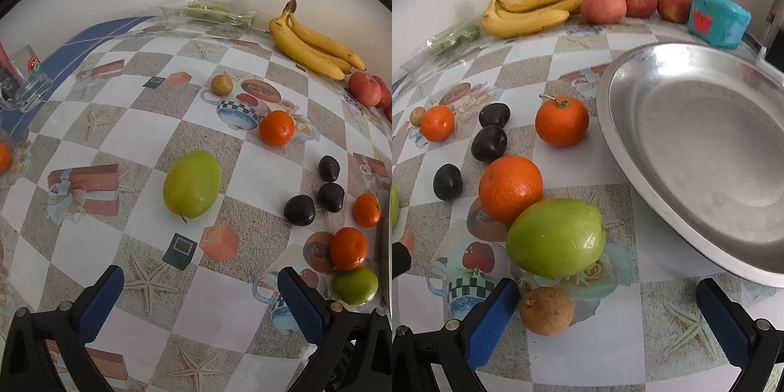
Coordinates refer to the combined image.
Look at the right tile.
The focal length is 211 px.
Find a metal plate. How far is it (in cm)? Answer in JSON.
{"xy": [726, 163], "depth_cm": 13.8}
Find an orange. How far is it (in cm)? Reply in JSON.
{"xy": [510, 189], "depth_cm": 9.9}
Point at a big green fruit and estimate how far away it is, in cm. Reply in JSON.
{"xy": [555, 237], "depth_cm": 8.8}
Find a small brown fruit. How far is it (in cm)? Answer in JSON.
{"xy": [545, 311], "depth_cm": 8.9}
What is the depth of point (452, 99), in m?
0.18
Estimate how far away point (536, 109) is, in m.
0.16
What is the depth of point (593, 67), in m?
0.17
